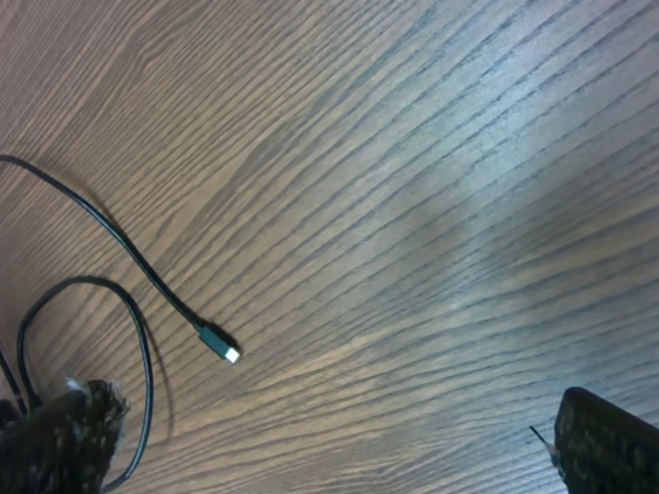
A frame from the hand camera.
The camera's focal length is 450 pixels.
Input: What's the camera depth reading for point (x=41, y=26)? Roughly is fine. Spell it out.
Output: Two hundred ninety-nine millimetres.
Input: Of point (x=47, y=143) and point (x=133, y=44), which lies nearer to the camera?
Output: Point (x=133, y=44).
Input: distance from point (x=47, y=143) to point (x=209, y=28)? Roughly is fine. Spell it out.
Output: One hundred fifty-nine millimetres.
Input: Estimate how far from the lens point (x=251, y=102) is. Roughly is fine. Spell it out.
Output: Two hundred forty-four millimetres.
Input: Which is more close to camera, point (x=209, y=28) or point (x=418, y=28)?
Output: Point (x=418, y=28).
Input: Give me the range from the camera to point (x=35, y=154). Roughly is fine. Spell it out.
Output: Three hundred twenty-six millimetres.
